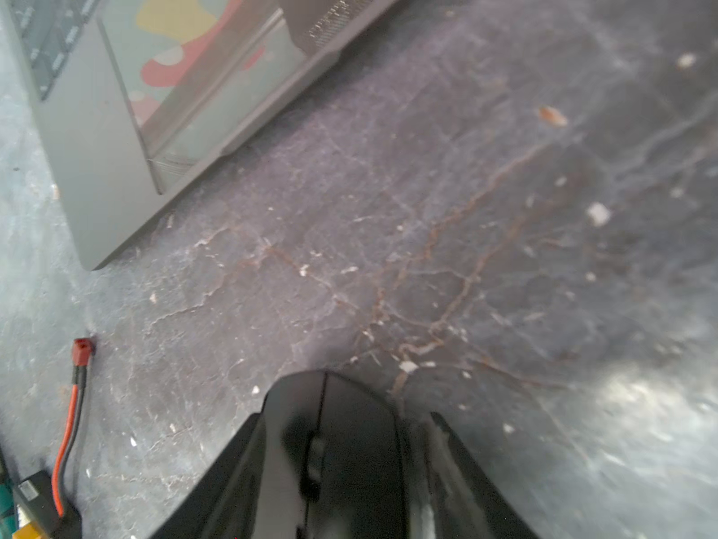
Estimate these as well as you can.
<question>Estimate the camera's range to pixel (535, 371).
(1) 14.9 centimetres (2) 8.5 centimetres</question>
<answer>(2)</answer>
<question>Estimate the camera's range to pixel (67, 20).
(1) 30.1 centimetres (2) 14.4 centimetres</question>
<answer>(2)</answer>
<question>Estimate the camera's range to pixel (397, 363).
(1) 6.3 centimetres (2) 10.1 centimetres</question>
<answer>(2)</answer>
<question>Estimate the camera's range to pixel (65, 23).
(1) 14.5 centimetres (2) 30.4 centimetres</question>
<answer>(1)</answer>
<question>Estimate the camera's range to pixel (203, 90).
(1) 24.2 centimetres (2) 11.7 centimetres</question>
<answer>(2)</answer>
<question>Estimate the camera's range to pixel (201, 279).
(1) 28.8 centimetres (2) 13.3 centimetres</question>
<answer>(2)</answer>
